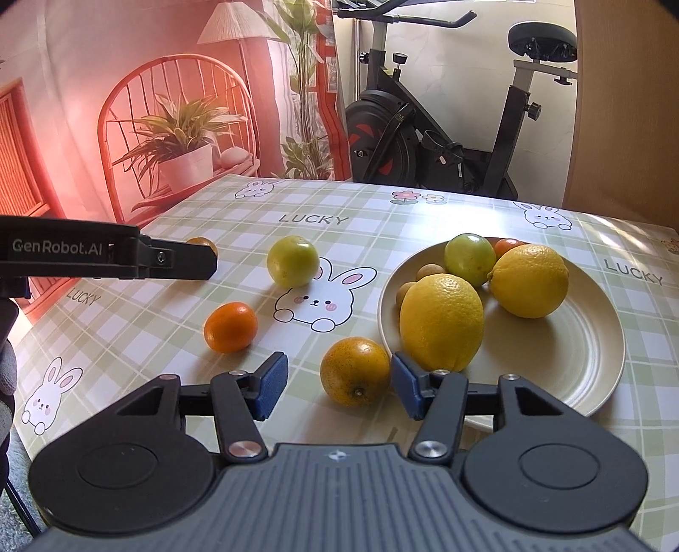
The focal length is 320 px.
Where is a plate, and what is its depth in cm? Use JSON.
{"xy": [594, 361], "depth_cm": 16.2}
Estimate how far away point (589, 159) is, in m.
0.39
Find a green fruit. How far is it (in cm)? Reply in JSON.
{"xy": [470, 259], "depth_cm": 22.8}
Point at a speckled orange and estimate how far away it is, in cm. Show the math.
Pixel: (354, 370)
Endpoints: (355, 336), (355, 407)
Apparent span = 407 − 336 = 71 px
Real span ≈ 4.2 cm
Distance = focal length × real span / apparent span = 320 × 4.2 / 71 = 18.9 cm
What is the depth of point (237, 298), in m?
0.29
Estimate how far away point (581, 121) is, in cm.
36.7
